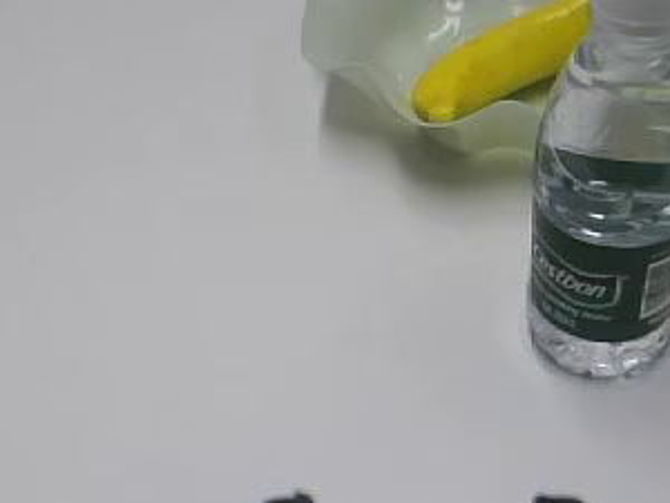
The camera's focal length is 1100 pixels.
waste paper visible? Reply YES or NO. NO.
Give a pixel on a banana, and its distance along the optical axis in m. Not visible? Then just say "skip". (539, 39), 0.539 m
